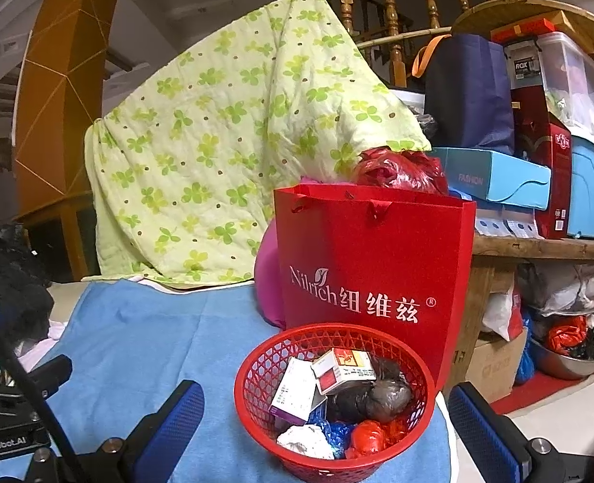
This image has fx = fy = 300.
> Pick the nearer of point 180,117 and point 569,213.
point 569,213
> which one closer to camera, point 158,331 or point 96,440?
point 96,440
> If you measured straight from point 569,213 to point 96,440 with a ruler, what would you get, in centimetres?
~121.9 centimeters
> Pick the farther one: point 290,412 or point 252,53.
point 252,53
